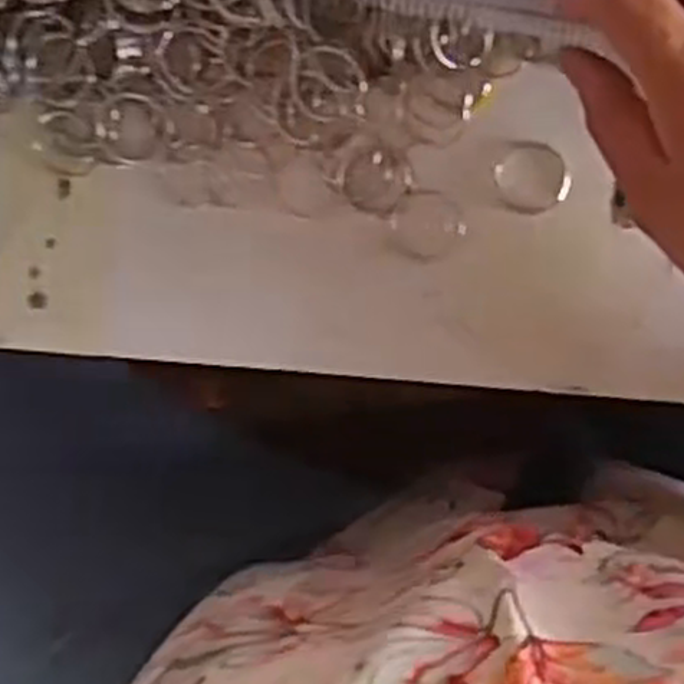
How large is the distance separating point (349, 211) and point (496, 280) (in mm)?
56

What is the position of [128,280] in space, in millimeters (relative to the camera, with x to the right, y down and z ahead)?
(-74, -22, 399)

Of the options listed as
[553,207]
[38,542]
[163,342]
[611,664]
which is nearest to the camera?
[611,664]

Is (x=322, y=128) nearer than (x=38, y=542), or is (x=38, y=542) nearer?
(x=322, y=128)

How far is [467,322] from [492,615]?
135 mm

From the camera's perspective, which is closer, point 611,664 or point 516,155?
point 611,664

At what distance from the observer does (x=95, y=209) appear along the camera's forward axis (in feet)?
1.313

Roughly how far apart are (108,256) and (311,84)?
0.096 metres

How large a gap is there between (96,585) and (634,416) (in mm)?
251

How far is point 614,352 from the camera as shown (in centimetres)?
36.5

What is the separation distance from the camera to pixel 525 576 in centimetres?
28.4

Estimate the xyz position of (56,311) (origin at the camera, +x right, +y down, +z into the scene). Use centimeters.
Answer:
(-9.9, -1.2, 40.6)

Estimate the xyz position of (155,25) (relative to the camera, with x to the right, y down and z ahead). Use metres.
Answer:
(-0.061, -0.105, 0.366)

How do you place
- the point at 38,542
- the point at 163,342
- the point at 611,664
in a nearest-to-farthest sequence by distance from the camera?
the point at 611,664, the point at 163,342, the point at 38,542

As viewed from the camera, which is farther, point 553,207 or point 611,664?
point 553,207

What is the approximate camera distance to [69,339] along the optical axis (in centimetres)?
40.7

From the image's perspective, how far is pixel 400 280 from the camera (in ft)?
1.251

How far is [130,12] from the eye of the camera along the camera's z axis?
0.364 meters

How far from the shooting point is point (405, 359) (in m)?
0.387

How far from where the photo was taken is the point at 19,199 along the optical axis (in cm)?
40.5

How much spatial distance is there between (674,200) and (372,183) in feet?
0.389

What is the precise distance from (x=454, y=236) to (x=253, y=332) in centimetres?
7.9

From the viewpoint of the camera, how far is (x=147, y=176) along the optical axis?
39.3 centimetres
